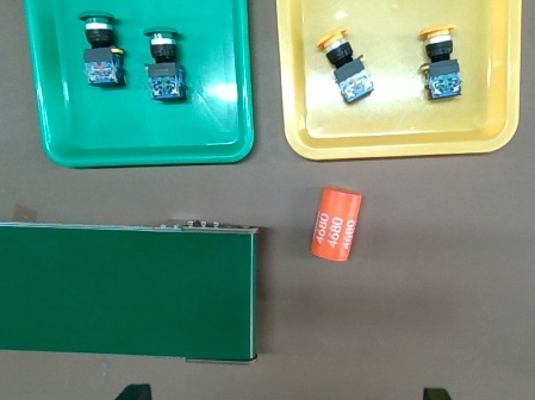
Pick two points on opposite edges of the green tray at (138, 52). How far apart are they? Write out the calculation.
Real size ≈ 25.0 cm
Endpoints: (32, 56), (248, 49)
Size in the image = sqrt((248 - 32)^2 + (56 - 49)^2) = 216 px
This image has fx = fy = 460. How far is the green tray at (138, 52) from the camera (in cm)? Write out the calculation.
Distance from the camera = focal length * real size / size in the image = 460 * 25.0 / 216 = 53.2 cm
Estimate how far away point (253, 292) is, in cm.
52.9
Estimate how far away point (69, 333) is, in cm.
53.2
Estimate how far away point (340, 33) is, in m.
0.512
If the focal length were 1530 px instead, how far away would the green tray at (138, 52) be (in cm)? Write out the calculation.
Distance from the camera = focal length * real size / size in the image = 1530 * 25.0 / 216 = 177.1 cm
